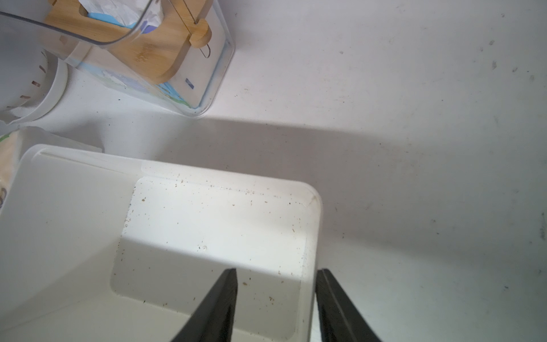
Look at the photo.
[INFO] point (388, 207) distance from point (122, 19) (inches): 12
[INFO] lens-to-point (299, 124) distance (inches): 8
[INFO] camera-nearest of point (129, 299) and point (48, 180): point (48, 180)
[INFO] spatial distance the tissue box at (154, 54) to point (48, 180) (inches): 5
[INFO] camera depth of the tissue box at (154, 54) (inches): 7
